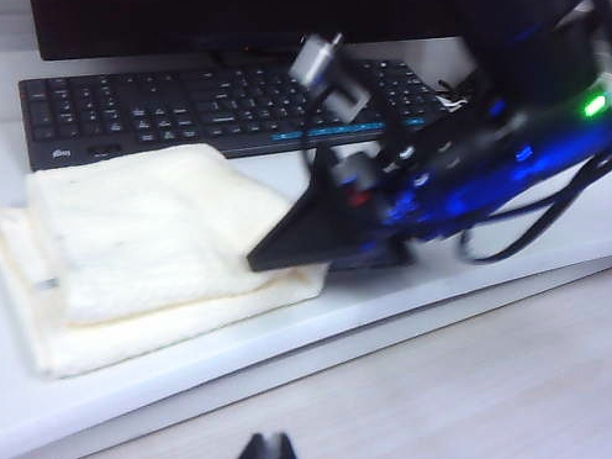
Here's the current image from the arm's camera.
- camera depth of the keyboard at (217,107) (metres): 0.573
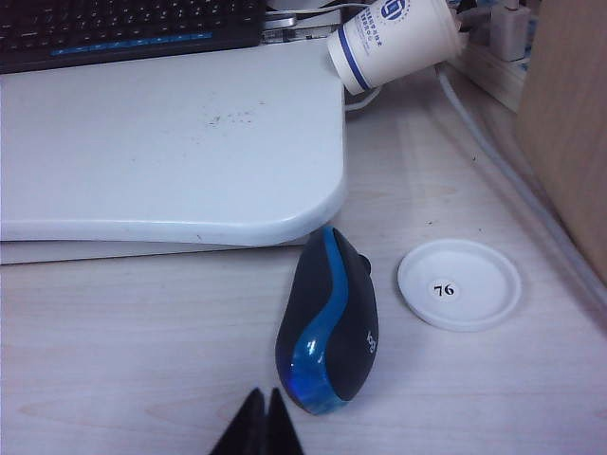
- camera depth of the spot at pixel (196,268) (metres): 0.295
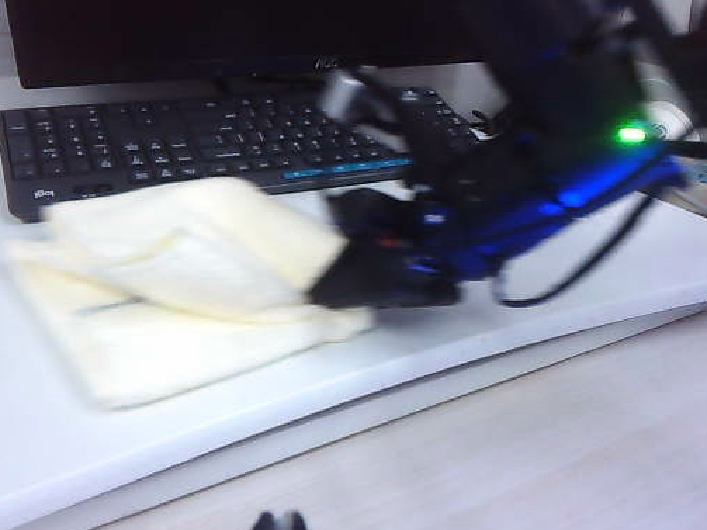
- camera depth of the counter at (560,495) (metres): 0.336
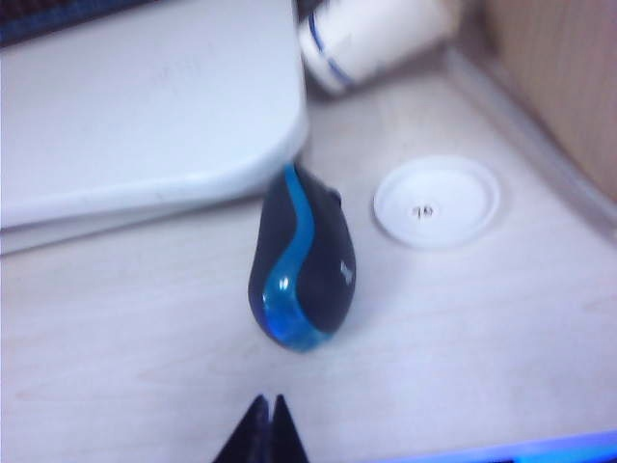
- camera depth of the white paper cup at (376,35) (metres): 0.290
